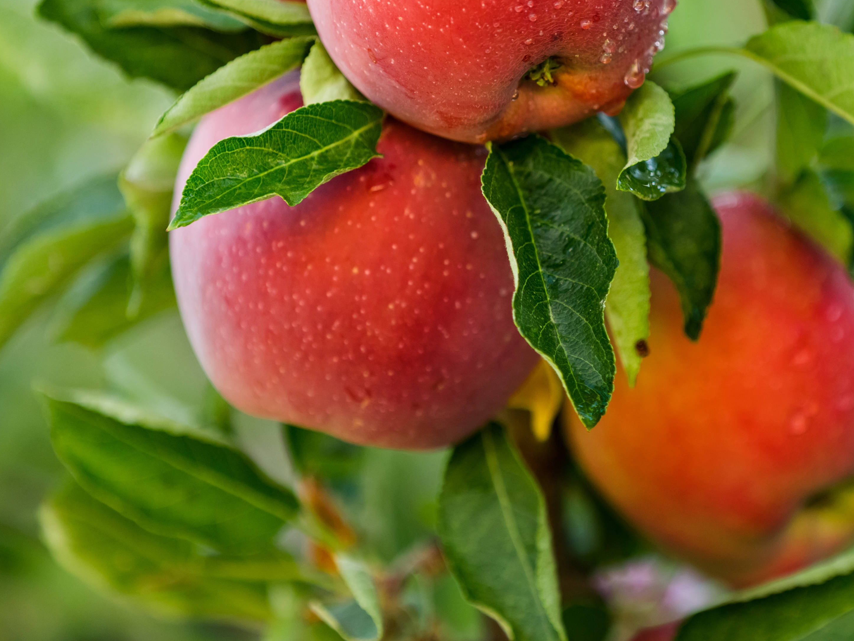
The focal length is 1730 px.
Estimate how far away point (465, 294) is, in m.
0.332
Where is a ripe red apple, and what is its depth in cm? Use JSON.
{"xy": [771, 409], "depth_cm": 38.6}
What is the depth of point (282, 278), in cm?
33.3
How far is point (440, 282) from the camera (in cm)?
33.1
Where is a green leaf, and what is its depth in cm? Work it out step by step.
Location: (556, 262)
Edges: (528, 136), (595, 423)
Apparent size = √((595 − 528)² + (423 − 136)²) = 295 px
Physical size ≈ 5.2 cm
Depth = focal length × physical size ÷ apparent size = 1730 × 5.2 ÷ 295 = 30.5 cm
